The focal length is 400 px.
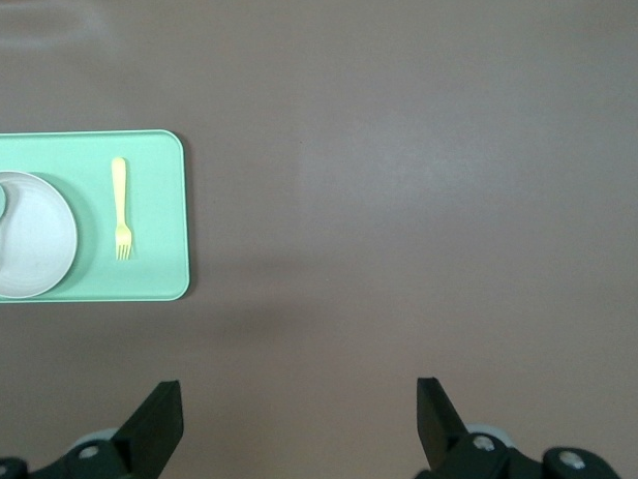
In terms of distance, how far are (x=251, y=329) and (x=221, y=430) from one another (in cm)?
18.0

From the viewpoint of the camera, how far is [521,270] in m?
0.611

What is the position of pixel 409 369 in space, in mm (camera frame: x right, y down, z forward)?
(145, 207, 632)

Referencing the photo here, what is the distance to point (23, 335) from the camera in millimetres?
657

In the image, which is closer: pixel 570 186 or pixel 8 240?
pixel 570 186

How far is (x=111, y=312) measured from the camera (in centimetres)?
64.7

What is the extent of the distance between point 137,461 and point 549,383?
679 mm

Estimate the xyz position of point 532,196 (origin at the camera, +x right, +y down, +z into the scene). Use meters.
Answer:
(0.324, -0.066, 0.600)

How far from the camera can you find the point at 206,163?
0.619 metres

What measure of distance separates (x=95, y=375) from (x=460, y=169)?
670mm

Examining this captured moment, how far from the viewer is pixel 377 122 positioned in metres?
0.602

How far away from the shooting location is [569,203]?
598mm

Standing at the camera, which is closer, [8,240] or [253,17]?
[253,17]

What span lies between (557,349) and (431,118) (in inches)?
16.19

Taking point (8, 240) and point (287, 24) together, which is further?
point (8, 240)

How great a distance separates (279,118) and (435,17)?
0.275 m

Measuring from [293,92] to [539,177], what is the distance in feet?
1.294

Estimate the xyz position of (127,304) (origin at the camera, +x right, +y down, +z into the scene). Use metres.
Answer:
(-0.307, 0.105, 0.645)

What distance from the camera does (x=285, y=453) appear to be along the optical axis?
65.4 cm

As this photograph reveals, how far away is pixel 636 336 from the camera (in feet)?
2.004

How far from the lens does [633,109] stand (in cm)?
58.2
